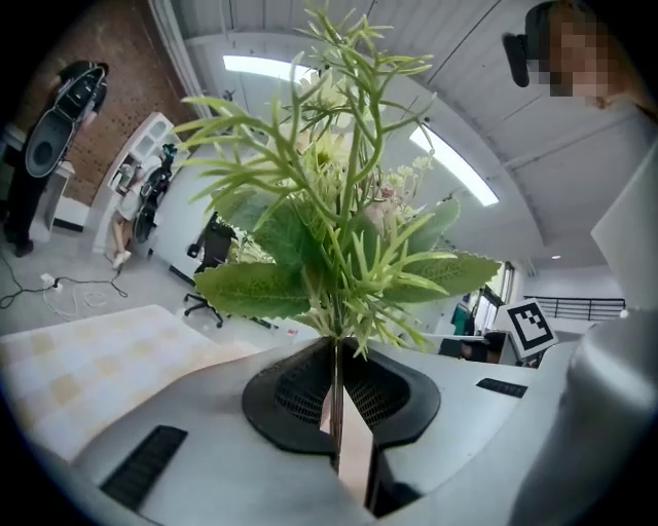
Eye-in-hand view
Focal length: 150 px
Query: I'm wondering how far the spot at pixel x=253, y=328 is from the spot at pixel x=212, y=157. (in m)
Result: 3.01
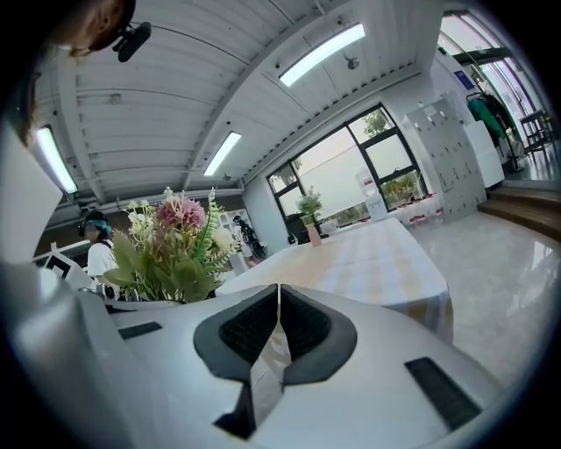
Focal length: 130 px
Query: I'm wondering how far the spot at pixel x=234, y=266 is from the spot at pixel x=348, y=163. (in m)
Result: 3.73
